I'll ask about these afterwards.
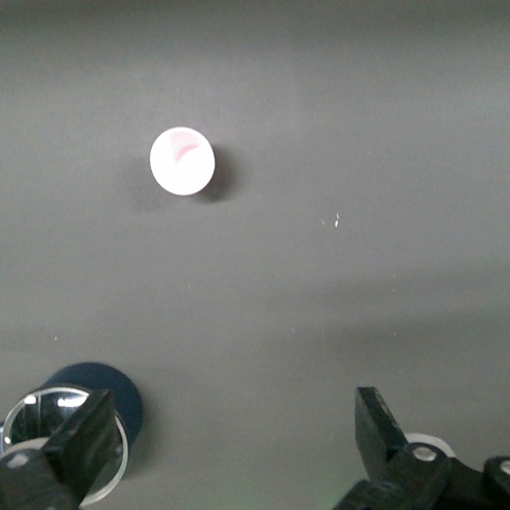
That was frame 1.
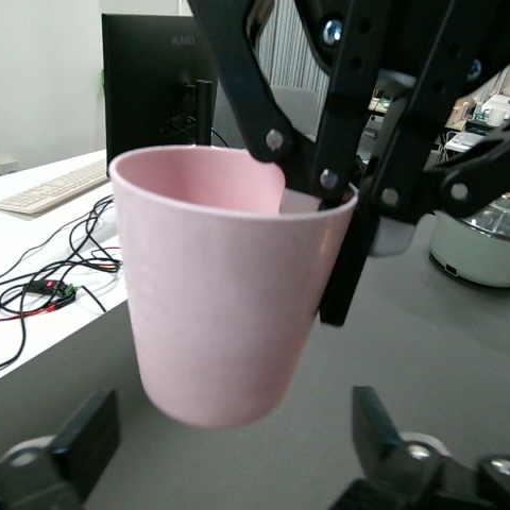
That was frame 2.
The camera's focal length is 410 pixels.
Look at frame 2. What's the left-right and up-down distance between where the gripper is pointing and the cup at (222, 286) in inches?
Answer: left by 0, then up by 2
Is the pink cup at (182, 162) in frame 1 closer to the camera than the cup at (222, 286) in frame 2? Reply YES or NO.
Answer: NO.
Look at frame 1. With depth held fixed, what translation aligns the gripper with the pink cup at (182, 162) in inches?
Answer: left by 4, then up by 6
